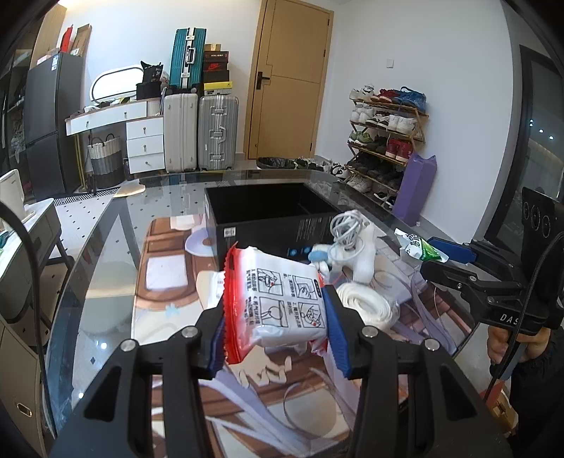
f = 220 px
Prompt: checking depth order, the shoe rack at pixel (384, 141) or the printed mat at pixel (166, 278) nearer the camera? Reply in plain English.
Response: Comparing the shoe rack at pixel (384, 141) with the printed mat at pixel (166, 278), the nearer to the camera is the printed mat.

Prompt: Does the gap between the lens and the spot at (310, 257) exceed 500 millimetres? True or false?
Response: False

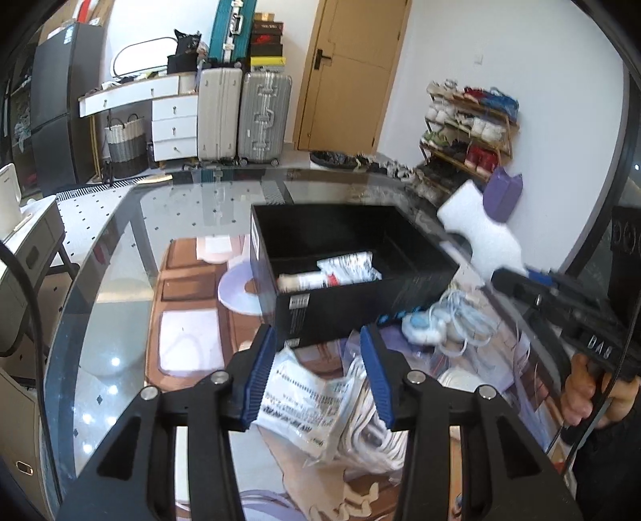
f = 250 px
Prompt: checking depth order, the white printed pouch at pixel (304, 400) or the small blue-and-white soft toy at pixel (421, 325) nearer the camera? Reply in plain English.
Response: Comparing the white printed pouch at pixel (304, 400) with the small blue-and-white soft toy at pixel (421, 325), the nearer to the camera is the white printed pouch.

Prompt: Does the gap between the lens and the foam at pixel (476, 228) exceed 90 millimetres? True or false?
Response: True

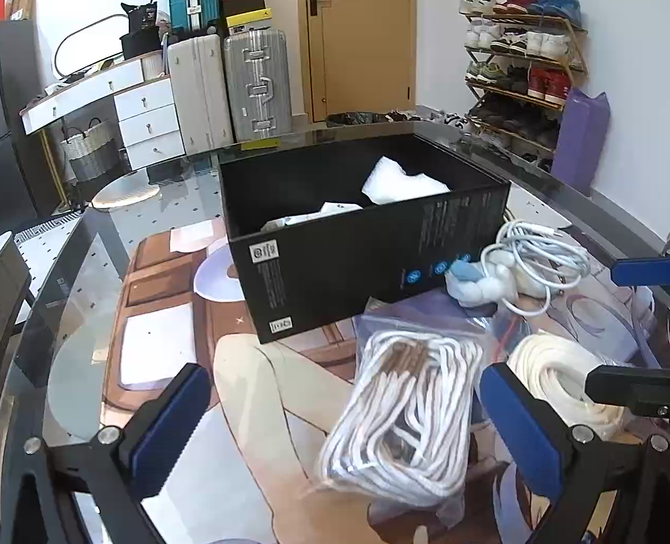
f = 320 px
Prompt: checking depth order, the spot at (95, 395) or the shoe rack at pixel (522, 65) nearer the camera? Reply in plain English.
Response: Comparing the spot at (95, 395) with the shoe rack at pixel (522, 65), the nearer to the camera is the spot at (95, 395).

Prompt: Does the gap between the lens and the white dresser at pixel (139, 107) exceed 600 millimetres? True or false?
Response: True

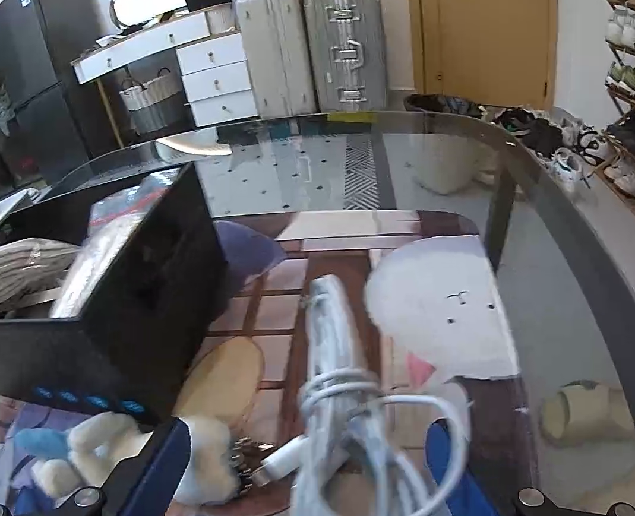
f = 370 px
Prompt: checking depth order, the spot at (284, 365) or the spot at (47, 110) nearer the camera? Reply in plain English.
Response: Comparing the spot at (284, 365) with the spot at (47, 110), the nearer to the camera is the spot at (284, 365).

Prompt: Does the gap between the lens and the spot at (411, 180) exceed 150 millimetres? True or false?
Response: True

